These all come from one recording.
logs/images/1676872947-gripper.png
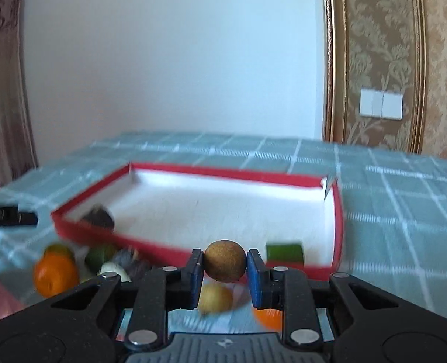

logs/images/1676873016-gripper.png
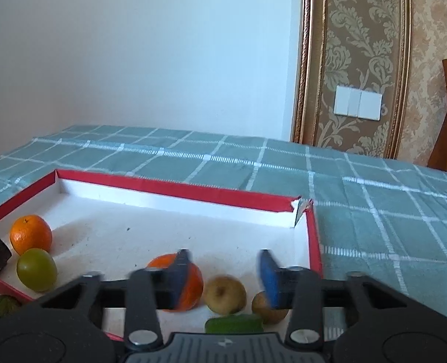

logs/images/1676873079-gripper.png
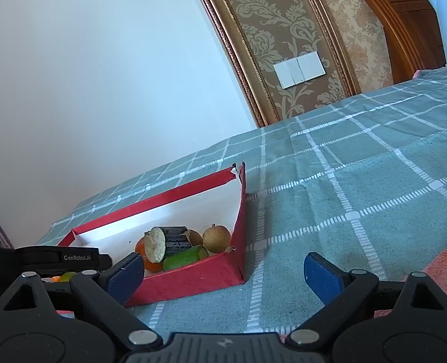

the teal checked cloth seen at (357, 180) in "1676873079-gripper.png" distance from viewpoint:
273 millimetres
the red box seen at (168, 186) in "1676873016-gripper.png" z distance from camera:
303 millimetres
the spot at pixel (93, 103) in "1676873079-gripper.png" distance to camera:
900 millimetres
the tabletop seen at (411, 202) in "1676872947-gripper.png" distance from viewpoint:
355 millimetres
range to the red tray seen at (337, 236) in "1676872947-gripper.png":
250 millimetres
